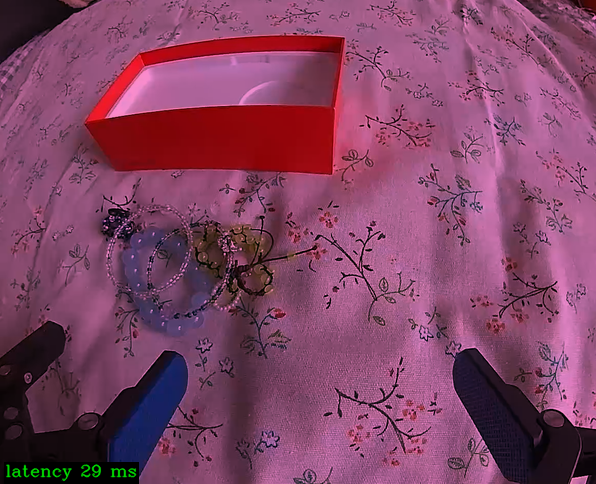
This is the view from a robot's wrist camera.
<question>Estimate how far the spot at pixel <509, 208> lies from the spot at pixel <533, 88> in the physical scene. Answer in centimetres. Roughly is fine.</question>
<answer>18 cm</answer>
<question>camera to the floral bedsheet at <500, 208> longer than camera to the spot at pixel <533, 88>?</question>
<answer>No.</answer>
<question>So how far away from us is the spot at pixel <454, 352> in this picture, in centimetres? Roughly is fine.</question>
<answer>Maybe 14 cm.</answer>
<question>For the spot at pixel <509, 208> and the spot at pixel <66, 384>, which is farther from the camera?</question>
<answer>The spot at pixel <509, 208> is the farther one.</answer>
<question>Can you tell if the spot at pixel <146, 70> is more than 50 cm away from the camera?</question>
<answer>No.</answer>
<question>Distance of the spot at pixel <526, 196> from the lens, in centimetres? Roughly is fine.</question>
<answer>Approximately 18 cm.</answer>
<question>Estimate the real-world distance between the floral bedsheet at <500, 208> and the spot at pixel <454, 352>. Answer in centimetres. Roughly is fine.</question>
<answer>Approximately 11 cm.</answer>
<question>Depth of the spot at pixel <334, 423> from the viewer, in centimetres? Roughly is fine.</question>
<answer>Looks like 13 cm.</answer>
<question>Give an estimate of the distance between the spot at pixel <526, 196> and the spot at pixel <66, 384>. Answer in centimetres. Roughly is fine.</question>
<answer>I get 34 cm.</answer>
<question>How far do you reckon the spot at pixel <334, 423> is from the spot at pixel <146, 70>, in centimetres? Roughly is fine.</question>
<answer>Best guess: 30 cm.</answer>
